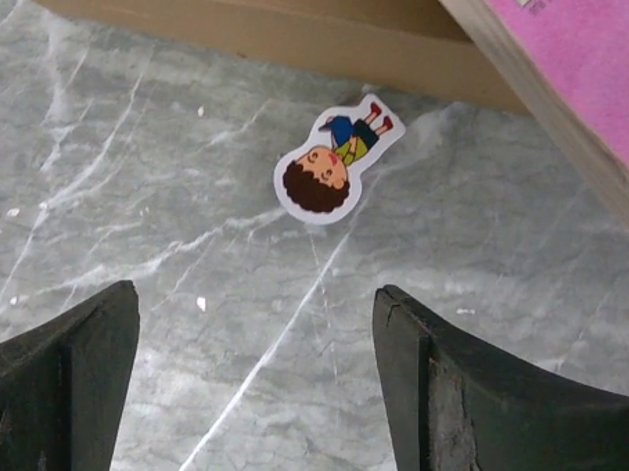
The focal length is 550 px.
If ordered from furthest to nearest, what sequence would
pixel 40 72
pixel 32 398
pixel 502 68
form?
pixel 40 72 → pixel 502 68 → pixel 32 398

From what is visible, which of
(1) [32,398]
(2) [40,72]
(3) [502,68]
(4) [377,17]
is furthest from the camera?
(2) [40,72]

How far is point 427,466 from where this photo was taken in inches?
3.96

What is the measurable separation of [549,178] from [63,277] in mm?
193

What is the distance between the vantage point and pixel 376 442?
0.741 ft

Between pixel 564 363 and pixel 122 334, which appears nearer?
pixel 122 334

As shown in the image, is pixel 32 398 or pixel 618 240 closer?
pixel 32 398

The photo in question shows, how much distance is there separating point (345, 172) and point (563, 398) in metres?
0.128

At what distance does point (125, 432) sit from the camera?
22.6 cm

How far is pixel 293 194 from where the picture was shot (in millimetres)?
193

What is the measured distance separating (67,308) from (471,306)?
162 millimetres

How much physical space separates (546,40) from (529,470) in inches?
2.96

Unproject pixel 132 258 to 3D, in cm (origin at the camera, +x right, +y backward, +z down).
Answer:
(-7.3, -21.3, 0.9)

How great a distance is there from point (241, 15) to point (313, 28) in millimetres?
20

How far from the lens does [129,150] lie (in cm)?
20.6

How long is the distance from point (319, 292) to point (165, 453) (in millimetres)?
96

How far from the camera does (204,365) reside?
0.724 feet

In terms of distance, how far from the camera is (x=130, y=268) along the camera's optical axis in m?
0.214

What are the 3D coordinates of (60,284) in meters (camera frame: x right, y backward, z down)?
(-0.104, -0.215, 0.020)

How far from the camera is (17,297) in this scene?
0.216 m

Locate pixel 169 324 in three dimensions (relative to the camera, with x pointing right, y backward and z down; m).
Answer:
(-0.059, -0.218, 0.036)

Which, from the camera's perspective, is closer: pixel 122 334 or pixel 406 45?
pixel 122 334

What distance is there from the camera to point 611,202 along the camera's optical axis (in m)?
0.115
